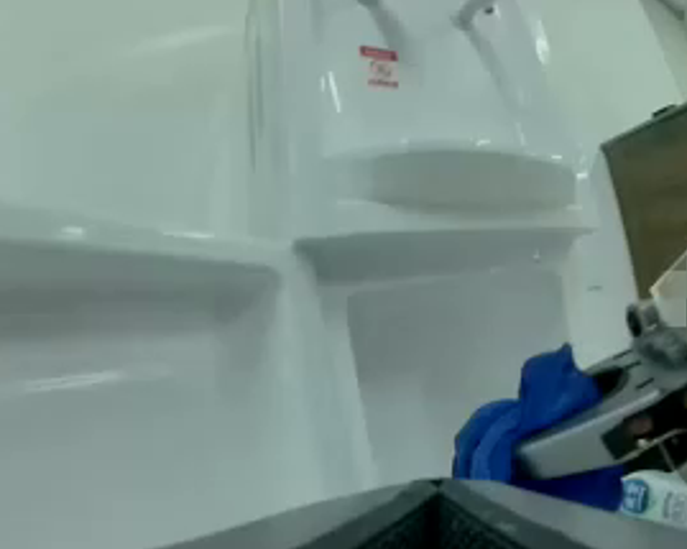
spatial distance the blue cloth at (527, 409) to the point at (460, 527):
16.5 cm
the blue cloth at (527, 409) compared to the point at (435, 180), nearer:
the blue cloth at (527, 409)
distance from camera to the point at (371, 19):
33.0 cm
